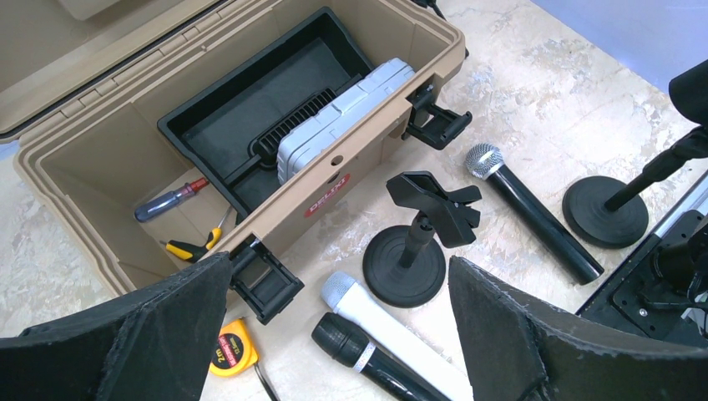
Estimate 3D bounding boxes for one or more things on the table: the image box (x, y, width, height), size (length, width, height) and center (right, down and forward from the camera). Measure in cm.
black microphone: [465, 144, 139, 141]; [22.7, 3.8, 4.6]; [23.9, 1.6, 48.6] cm

